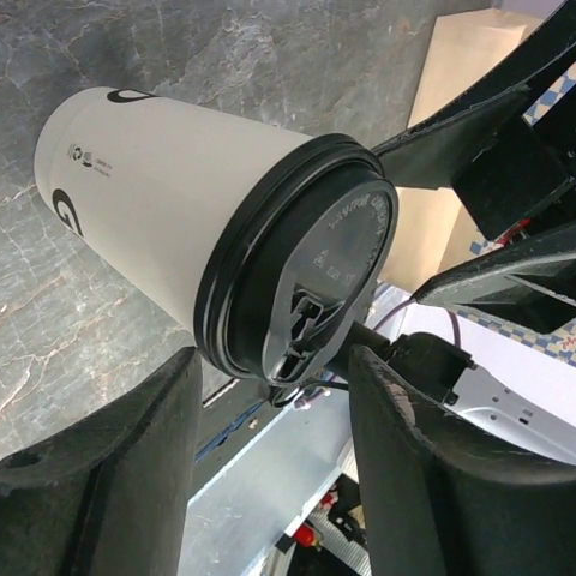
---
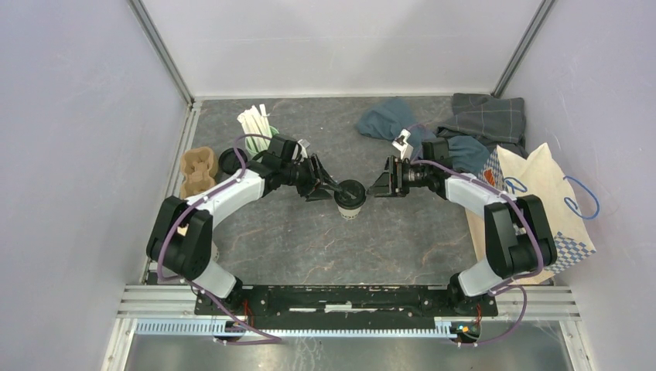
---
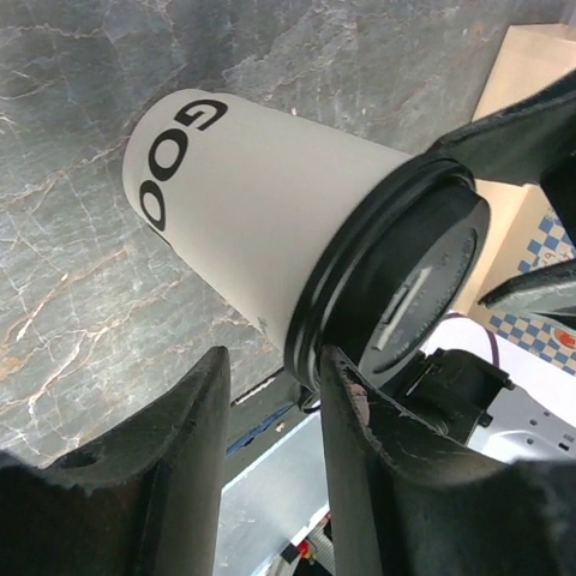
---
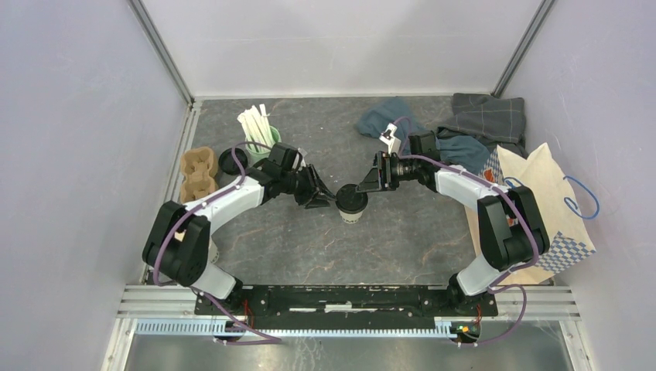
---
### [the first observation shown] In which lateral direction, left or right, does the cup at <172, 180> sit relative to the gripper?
Left

